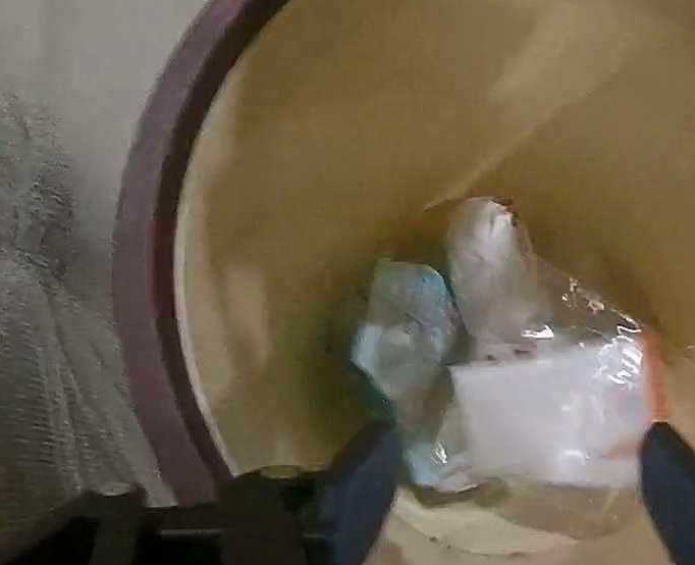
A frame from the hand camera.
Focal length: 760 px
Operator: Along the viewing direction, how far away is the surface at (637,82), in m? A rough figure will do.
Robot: Close to 0.29 metres.
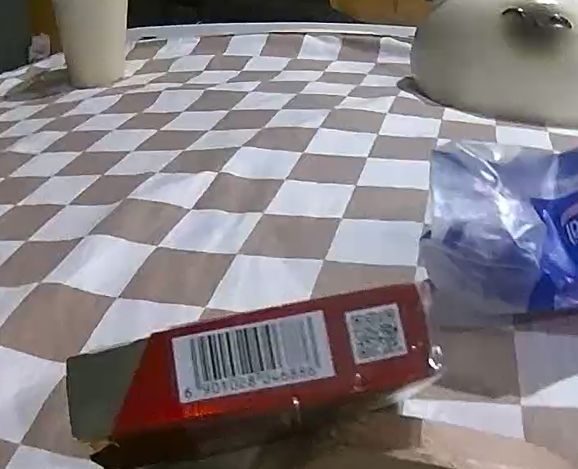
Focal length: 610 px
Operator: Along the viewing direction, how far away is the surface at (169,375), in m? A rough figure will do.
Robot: Close to 0.13 metres.
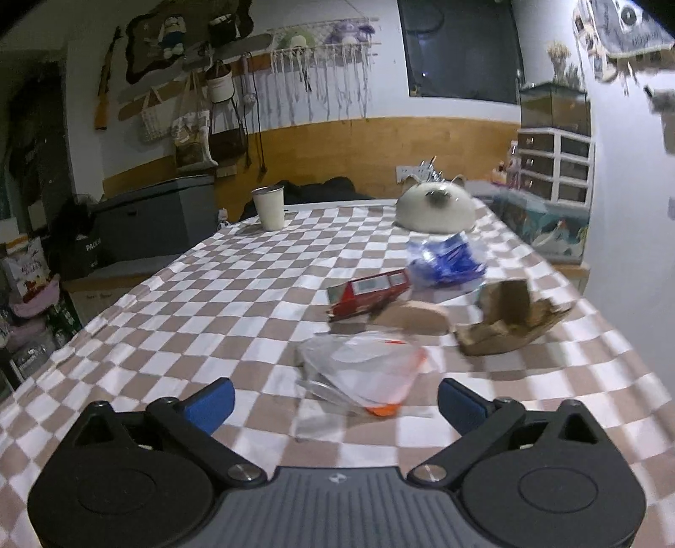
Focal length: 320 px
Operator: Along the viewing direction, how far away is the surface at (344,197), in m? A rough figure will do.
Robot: Close to 1.31 metres.
